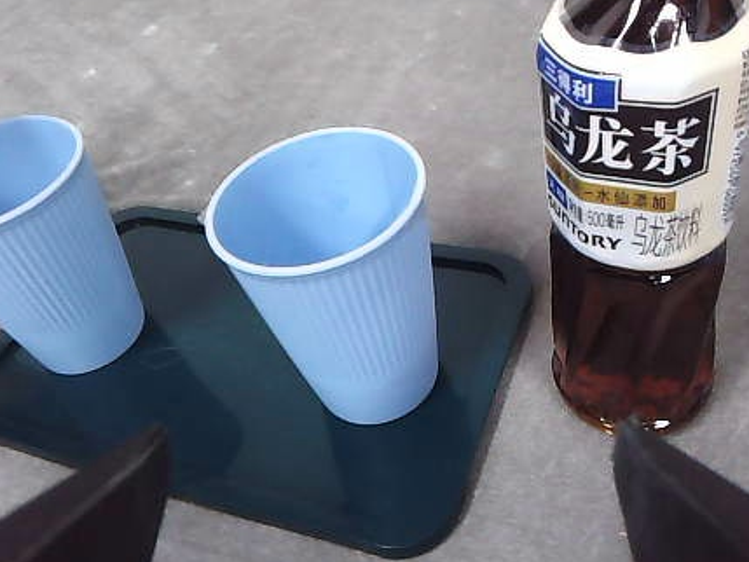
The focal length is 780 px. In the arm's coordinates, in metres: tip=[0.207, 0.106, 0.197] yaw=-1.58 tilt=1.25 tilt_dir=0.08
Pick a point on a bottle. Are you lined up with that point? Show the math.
Bottle: at (646, 53)
Where the gripper would land if lowered straight down: below the picture
Gap right in the picture ≈ 0.064 m
Gap up in the picture ≈ 0.108 m
Picture right, in the arm's axes = (cos(yaw), sin(yaw)) = (cos(-1.58), sin(-1.58)) = (-0.009, -1.000)
Picture up, in the arm's axes = (-sin(yaw), cos(yaw)) = (1.000, -0.009)
Move = gap right * picture right + gap up * picture up = 0.064 * (-0.009, -1.000) + 0.108 * (1.000, -0.009) = (0.107, -0.065) m
Target = tip + move = (0.207, 0.106) + (0.107, -0.065) = (0.314, 0.041) m
Length of the move = sqrt(0.107^2 + (-0.065)^2) = 0.125 m
Lined up (within 0.02 m)? 0.125 >= 0.02, so no
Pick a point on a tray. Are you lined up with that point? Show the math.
Tray: at (259, 451)
Where the gripper would land if lowered straight down: below the picture
Gap right in the picture ≈ -0.098 m
Gap up in the picture ≈ 0.129 m
Picture right, in the arm's axes = (cos(yaw), sin(yaw)) = (cos(-1.58), sin(-1.58)) = (-0.009, -1.000)
Picture up, in the arm's axes = (-sin(yaw), cos(yaw)) = (1.000, -0.009)
Move = gap right * picture right + gap up * picture up = -0.098 * (-0.009, -1.000) + 0.129 * (1.000, -0.009) = (0.130, 0.097) m
Target = tip + move = (0.207, 0.106) + (0.130, 0.097) = (0.337, 0.203) m
Length of the move = sqrt(0.130^2 + 0.097^2) = 0.162 m
Lined up (within 0.02 m)? 0.162 >= 0.02, so no
